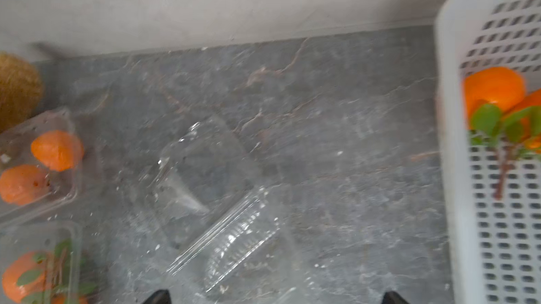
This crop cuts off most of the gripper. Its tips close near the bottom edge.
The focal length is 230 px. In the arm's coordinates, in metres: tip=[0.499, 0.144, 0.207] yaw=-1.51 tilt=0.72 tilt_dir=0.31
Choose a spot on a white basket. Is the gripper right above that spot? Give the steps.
White basket: pixel (535, 20)
Going straight down, the gripper lands at: (313, 254)
Error right in the picture ≈ 0.200 m
Error up in the picture ≈ 0.191 m
Picture right, in the arm's axes = (cos(yaw), sin(yaw)) = (cos(-1.51), sin(-1.51)) = (0.061, -0.998)
Picture up, in the arm's axes = (-sin(yaw), cos(yaw)) = (0.998, 0.061)
Move = error right × picture right + error up × picture up = 0.200 × (0.061, -0.998) + 0.191 × (0.998, 0.061) = (0.203, -0.188) m
Target = tip + move = (0.499, 0.144) + (0.203, -0.188) = (0.702, -0.044) m
Length of the move = √(0.203² + (-0.188)²) = 0.277 m
Lined up (within 0.02 m)? 0.277 ≥ 0.02, so no
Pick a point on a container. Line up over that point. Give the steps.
Container: pixel (7, 154)
Going straight down, the gripper lands at: (313, 254)
Error right in the picture ≈ -0.417 m
Error up in the picture ≈ 0.120 m
Picture right, in the arm's axes = (cos(yaw), sin(yaw)) = (cos(-1.51), sin(-1.51)) = (0.061, -0.998)
Picture up, in the arm's axes = (-sin(yaw), cos(yaw)) = (0.998, 0.061)
Move = error right × picture right + error up × picture up = -0.417 × (0.061, -0.998) + 0.120 × (0.998, 0.061) = (0.094, 0.423) m
Target = tip + move = (0.499, 0.144) + (0.094, 0.423) = (0.593, 0.567) m
Length of the move = √(0.094² + 0.423²) = 0.433 m
Already lined up (within 0.02 m)? 0.433 ≥ 0.02, so no
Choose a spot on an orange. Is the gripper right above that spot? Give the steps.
Orange: pixel (57, 148)
Going straight down, the gripper lands at: (313, 254)
Error right in the picture ≈ -0.370 m
Error up in the picture ≈ 0.134 m
Picture right, in the arm's axes = (cos(yaw), sin(yaw)) = (cos(-1.51), sin(-1.51)) = (0.061, -0.998)
Picture up, in the arm's axes = (-sin(yaw), cos(yaw)) = (0.998, 0.061)
Move = error right × picture right + error up × picture up = -0.370 × (0.061, -0.998) + 0.134 × (0.998, 0.061) = (0.111, 0.377) m
Target = tip + move = (0.499, 0.144) + (0.111, 0.377) = (0.610, 0.521) m
Length of the move = √(0.111² + 0.377²) = 0.393 m
Lined up (within 0.02 m)? 0.393 ≥ 0.02, so no
